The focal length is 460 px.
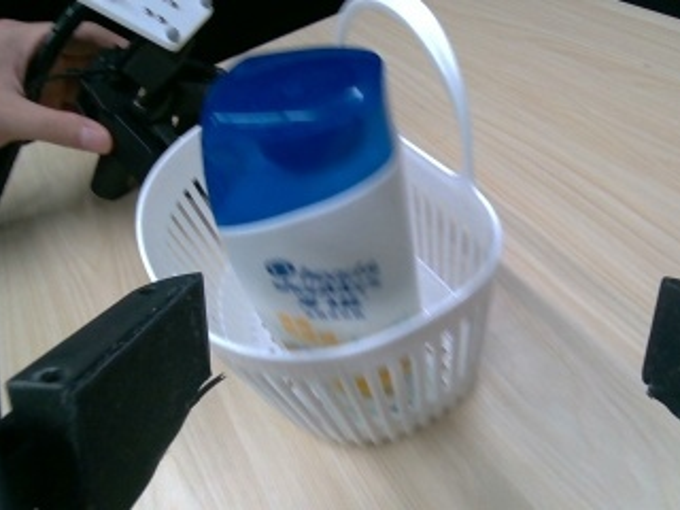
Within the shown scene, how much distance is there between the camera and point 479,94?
1.244 feet

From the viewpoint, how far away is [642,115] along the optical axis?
32.4cm

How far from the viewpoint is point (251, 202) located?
122 mm

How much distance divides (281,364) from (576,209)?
226 millimetres

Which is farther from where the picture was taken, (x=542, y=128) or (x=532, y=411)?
(x=542, y=128)

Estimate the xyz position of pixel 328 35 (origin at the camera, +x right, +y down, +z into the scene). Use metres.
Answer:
(-0.012, -0.237, 0.499)

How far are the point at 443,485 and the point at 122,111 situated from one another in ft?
0.89

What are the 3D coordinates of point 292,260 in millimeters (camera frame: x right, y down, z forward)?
(-13, 1, 130)

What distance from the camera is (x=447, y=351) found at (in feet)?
0.55

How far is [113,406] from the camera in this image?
6.6cm

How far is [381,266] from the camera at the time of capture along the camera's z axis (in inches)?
5.35

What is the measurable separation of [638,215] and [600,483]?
16.4cm

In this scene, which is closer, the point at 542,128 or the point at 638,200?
the point at 638,200

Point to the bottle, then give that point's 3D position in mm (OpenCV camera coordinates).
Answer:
[313, 224], at (-7, -8, 121)

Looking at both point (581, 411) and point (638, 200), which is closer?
point (581, 411)

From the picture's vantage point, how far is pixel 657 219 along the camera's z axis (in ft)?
0.86

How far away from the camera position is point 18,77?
296 millimetres

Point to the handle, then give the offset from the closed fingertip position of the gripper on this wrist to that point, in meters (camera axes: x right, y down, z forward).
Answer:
(447, 64), offset (0.016, -0.070, 0.035)

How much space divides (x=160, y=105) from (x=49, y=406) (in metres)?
0.28
